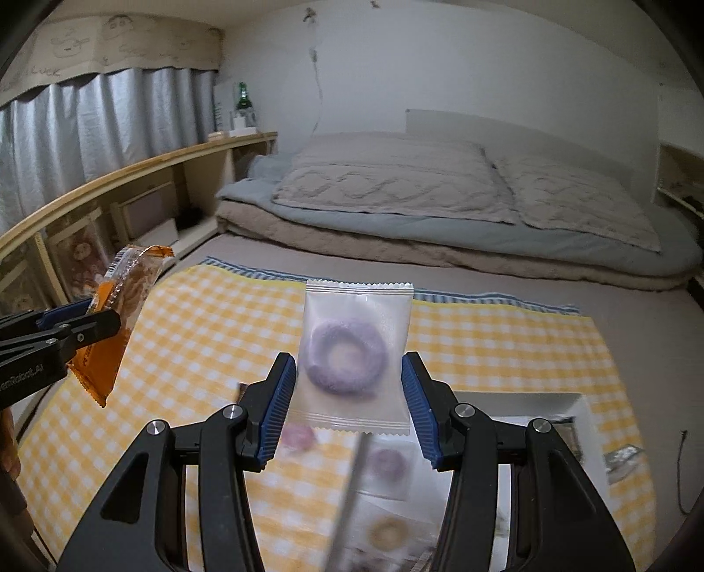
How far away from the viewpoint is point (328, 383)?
116 millimetres

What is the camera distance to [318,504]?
0.22 meters

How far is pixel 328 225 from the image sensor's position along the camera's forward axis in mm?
697

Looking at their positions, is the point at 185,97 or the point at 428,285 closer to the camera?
the point at 428,285

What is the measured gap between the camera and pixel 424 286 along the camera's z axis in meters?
0.59

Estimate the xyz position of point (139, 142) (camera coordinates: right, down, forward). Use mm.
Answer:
(-757, -537, 664)

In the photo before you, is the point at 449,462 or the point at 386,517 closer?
the point at 449,462

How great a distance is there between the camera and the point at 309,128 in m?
0.99

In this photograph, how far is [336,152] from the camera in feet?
2.61

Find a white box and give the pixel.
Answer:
(568, 407)

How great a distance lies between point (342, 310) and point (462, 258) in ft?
1.94

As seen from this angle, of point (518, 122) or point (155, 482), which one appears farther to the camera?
point (518, 122)

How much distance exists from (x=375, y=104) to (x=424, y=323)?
34.89 inches

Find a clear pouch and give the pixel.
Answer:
(357, 354)

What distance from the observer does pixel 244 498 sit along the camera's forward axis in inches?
1.82

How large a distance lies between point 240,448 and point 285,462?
258mm

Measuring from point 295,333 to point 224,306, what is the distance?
0.16 metres

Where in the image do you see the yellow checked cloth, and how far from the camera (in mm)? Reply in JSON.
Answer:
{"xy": [506, 348], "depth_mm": 385}

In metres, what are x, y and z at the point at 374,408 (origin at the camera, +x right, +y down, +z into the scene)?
(0.012, 0.052, 0.110)

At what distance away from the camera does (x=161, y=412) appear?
0.29 metres
